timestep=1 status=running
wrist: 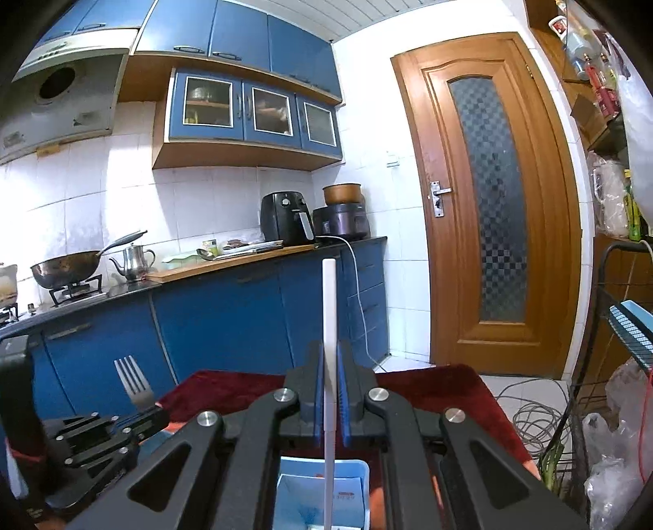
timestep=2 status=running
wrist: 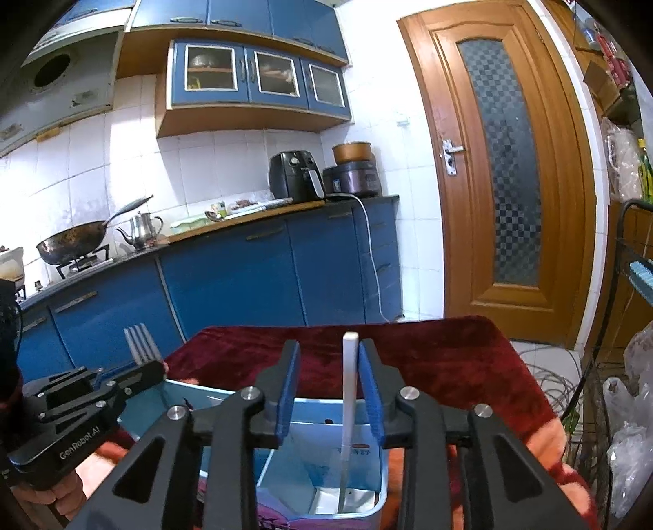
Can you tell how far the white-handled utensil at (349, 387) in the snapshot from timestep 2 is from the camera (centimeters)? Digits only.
11.1
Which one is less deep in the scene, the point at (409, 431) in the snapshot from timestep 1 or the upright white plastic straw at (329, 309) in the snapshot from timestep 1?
point at (409, 431) in the snapshot from timestep 1
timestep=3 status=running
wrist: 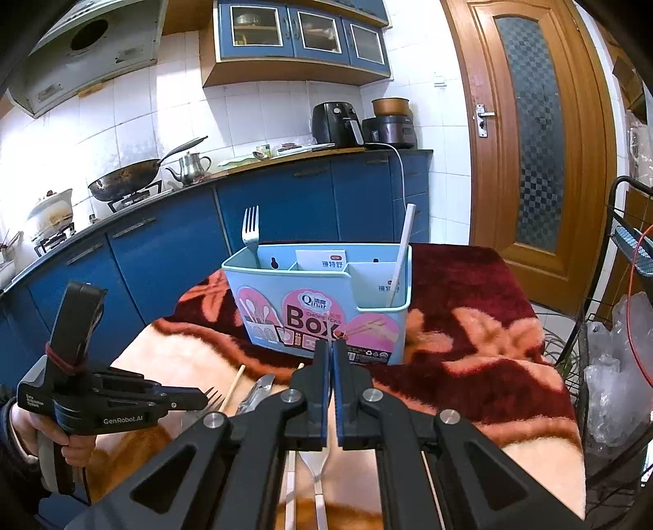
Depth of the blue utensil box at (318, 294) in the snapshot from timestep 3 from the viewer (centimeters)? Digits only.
21.5
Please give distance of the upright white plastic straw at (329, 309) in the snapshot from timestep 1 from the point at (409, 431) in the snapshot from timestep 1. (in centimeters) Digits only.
7.3
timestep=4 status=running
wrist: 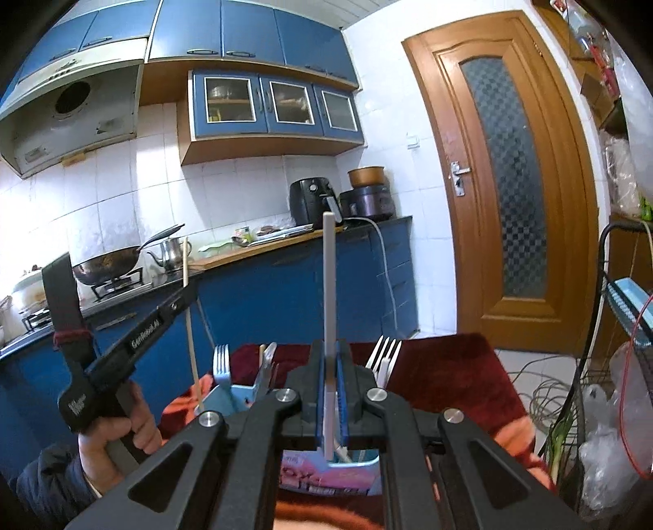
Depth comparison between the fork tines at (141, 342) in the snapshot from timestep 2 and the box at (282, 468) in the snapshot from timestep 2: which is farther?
fork tines
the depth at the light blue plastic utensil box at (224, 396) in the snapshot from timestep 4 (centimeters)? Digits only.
25.8
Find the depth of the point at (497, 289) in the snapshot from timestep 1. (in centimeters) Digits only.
102.3
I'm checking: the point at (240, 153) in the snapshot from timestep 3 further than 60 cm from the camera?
Yes.
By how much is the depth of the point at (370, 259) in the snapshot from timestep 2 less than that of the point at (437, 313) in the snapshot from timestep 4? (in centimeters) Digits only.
24.2
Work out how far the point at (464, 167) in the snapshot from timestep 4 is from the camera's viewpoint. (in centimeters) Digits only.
100.4
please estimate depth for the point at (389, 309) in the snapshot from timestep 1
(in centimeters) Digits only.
152.8
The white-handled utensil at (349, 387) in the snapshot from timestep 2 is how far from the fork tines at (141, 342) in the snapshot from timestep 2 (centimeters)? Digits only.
16.5
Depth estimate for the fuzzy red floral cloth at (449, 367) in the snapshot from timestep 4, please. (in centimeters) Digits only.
35.6
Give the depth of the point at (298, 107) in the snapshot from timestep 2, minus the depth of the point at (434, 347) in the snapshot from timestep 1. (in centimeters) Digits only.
-27.5
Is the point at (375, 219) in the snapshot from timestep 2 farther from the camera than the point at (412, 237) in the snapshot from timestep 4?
No.
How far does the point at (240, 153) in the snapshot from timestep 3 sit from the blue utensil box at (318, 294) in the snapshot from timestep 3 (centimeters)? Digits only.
121.9
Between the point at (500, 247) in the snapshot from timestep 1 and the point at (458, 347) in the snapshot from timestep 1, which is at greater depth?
point at (458, 347) in the snapshot from timestep 1
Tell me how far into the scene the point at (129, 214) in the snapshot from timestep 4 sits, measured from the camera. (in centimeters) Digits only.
88.3
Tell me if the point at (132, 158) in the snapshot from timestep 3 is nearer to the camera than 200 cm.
Yes.
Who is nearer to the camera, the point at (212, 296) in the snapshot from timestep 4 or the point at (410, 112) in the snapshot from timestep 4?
point at (212, 296) in the snapshot from timestep 4
